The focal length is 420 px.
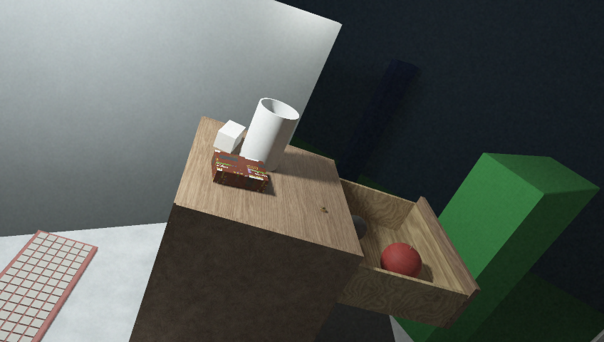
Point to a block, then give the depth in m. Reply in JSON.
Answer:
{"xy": [229, 137], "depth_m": 0.773}

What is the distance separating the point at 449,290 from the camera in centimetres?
75.4

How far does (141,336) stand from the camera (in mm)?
727

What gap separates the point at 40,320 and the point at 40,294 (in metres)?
0.061

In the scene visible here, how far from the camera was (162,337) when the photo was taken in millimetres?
732

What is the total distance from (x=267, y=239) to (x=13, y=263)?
0.559 meters

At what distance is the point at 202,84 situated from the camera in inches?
46.57

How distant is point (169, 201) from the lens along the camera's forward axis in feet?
4.518

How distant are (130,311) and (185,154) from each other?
0.555 meters

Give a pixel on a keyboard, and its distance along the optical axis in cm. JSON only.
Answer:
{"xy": [39, 284], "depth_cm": 80.9}

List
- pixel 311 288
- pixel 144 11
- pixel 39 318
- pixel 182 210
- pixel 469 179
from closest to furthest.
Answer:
pixel 182 210, pixel 311 288, pixel 39 318, pixel 144 11, pixel 469 179

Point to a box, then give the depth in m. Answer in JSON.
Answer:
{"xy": [238, 172], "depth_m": 0.694}

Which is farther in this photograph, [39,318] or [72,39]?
[72,39]

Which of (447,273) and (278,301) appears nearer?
(278,301)

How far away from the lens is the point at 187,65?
1.122 m

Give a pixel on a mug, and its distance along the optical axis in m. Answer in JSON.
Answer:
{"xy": [269, 132], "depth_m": 0.745}

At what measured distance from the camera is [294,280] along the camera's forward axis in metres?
0.690

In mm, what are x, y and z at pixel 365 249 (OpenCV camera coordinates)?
(141, 175, 923)

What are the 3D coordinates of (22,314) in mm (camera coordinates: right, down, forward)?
(-504, 259, 750)

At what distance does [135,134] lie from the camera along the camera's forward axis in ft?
3.804

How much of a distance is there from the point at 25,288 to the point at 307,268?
0.550 meters
